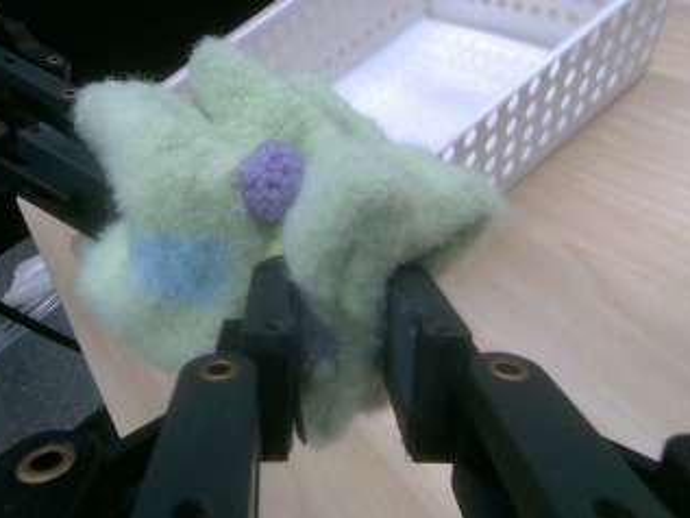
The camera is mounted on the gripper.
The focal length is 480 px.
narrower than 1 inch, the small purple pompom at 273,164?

yes

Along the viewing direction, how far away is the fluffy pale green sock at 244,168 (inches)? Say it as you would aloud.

four inches

